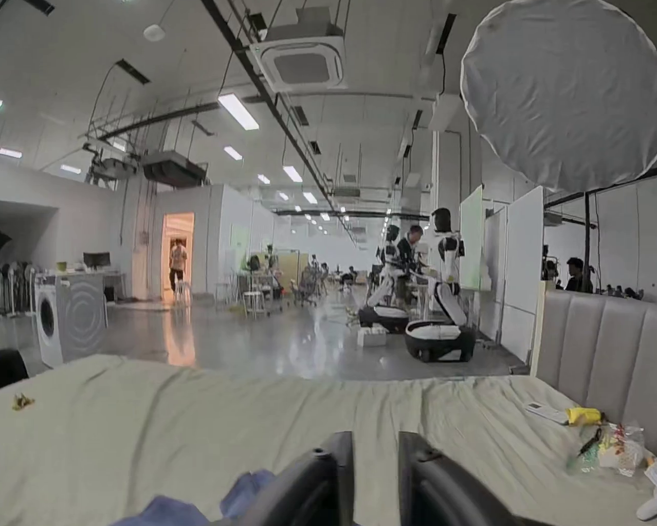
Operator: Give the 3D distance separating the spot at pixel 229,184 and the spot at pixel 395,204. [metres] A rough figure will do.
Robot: ~4.55m
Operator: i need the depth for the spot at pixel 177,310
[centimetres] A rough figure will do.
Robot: Around 570cm.
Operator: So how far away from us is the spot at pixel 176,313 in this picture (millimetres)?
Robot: 5383mm.
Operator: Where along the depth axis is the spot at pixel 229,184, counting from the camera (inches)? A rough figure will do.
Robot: Roughly 307in from the viewpoint.
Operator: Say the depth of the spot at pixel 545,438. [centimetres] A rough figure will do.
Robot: It's 46cm away.
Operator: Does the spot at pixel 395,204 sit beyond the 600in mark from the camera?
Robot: no
